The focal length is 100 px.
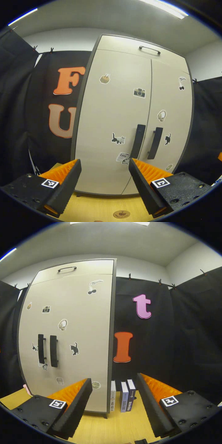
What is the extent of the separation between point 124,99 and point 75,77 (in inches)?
25.31

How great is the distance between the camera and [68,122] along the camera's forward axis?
2.447 ft

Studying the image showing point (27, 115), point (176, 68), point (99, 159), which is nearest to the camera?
point (99, 159)

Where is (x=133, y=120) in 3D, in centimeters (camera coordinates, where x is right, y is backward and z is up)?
(8.1, -34.2, -3.9)

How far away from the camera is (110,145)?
1.088 feet

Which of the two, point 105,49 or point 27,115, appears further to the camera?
point 27,115

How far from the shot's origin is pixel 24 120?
594 millimetres

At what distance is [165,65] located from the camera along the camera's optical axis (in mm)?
386

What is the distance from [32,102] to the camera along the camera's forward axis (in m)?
0.662

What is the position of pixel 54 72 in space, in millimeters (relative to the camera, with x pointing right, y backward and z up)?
(-529, -753, 412)

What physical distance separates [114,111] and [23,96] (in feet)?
2.619

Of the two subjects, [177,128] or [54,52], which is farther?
[54,52]

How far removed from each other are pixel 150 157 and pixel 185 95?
1.175ft

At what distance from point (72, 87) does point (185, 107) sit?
81.7cm

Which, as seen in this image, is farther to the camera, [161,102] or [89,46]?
[89,46]

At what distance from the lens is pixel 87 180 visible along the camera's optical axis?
31.9 centimetres

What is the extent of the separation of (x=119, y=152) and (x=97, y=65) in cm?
38.8

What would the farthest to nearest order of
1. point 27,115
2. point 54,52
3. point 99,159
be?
point 54,52 > point 27,115 > point 99,159

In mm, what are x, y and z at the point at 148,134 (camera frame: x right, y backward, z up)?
(144, -345, -102)

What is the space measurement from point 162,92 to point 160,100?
4.2cm

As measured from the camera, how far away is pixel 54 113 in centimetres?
72.8

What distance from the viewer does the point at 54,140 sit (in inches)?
28.44

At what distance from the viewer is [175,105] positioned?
14.37 inches
